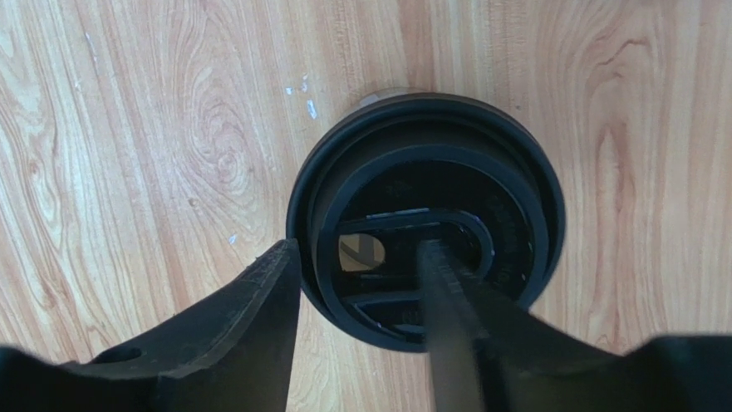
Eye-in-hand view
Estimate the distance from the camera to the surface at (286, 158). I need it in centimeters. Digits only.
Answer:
26.3
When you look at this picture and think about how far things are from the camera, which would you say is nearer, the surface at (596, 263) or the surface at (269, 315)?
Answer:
surface at (269, 315)
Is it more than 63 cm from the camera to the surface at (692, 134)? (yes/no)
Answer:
No.
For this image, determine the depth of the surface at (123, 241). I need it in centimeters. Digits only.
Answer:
27.3
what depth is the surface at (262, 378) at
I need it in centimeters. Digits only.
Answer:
9.4
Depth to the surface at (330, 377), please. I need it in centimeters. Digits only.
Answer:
31.4
